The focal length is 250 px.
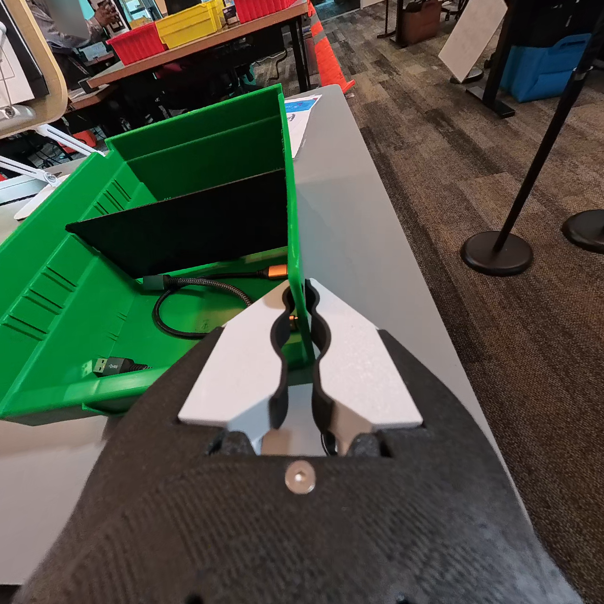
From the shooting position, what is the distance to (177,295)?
0.257 metres

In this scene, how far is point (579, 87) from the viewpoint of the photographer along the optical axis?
0.610m

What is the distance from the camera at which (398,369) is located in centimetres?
7.8

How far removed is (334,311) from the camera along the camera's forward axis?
104 millimetres

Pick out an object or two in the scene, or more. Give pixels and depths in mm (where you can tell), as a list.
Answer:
- orange plug (277, 271): 231 mm
- black divider (183, 228): 227 mm
- black braided cable (202, 284)
- grey USB plug (108, 366): 204 mm

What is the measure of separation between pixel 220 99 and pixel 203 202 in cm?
241.0

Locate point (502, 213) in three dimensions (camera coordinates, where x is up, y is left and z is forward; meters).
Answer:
(0.409, -0.930, 1.175)

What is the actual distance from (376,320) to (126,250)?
239mm

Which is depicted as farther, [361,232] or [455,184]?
[455,184]

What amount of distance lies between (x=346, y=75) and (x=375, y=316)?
3.851 m

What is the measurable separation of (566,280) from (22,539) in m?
1.390

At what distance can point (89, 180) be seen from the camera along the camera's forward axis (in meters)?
0.253

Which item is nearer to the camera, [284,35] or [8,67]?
[8,67]

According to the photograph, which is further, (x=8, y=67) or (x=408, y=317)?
(x=8, y=67)

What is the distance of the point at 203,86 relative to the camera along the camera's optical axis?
1798 mm

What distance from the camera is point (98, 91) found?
4.626 ft

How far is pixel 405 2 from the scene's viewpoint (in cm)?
332.3

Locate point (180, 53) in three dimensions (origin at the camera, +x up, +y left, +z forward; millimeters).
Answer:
(1250, 611, 1277)
